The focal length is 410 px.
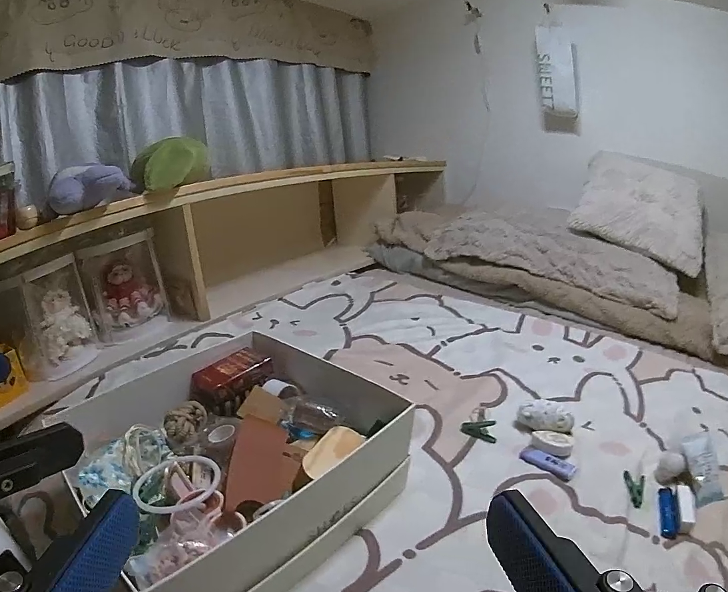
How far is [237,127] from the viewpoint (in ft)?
3.662

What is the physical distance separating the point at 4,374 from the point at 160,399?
0.295 meters

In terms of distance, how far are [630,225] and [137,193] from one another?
3.661 feet

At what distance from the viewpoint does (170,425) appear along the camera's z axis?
0.394m

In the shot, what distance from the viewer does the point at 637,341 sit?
758 millimetres

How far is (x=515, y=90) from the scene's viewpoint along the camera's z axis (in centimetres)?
121.7

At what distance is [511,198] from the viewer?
1.356 meters

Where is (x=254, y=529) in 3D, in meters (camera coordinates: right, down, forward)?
(-0.073, 0.158, 0.243)

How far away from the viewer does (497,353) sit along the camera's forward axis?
73.2cm

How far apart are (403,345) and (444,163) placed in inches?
37.55

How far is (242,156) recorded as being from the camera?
115.2cm

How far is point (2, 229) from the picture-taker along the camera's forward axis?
0.464m

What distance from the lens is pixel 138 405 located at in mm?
418

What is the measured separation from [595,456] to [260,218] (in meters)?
1.048

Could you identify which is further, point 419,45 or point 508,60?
point 419,45

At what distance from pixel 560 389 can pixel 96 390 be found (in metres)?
0.761

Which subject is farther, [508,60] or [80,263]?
[508,60]

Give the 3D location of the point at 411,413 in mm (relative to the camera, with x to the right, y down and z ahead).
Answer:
(48, 113, 391)

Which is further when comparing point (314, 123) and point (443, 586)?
point (314, 123)

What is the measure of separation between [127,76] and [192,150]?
438 millimetres

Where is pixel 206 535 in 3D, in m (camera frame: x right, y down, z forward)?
(-0.116, 0.176, 0.253)

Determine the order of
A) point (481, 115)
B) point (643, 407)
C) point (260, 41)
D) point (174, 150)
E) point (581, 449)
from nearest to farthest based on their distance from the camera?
point (581, 449)
point (643, 407)
point (174, 150)
point (260, 41)
point (481, 115)

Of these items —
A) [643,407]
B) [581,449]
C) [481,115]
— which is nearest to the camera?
[581,449]
